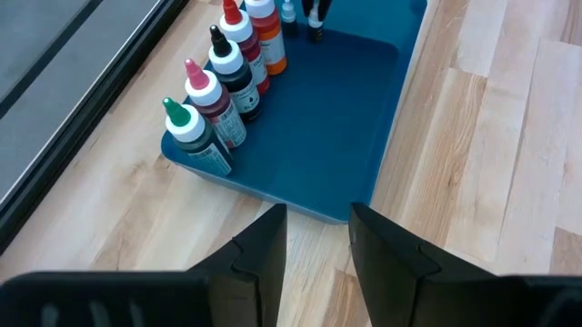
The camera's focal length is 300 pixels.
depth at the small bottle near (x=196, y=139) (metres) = 0.24
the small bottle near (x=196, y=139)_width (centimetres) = 3
